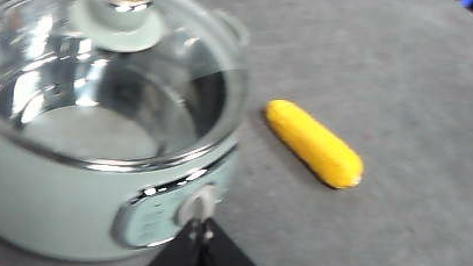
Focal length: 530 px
> Looking at the lid, would the pot at (86, 164) have to come closer to the camera or go farther from it to end up there?
Farther
> which direction should the gripper slide sideways so it gets closer to the pot at (86, 164)?
Left
> Which way should someone move the lid so it appears centred left-to-right in the photo, with the camera unchanged?
Right
> Which vertical direction in the image is the lid from the pot at (86, 164)? Answer up or down.
Up
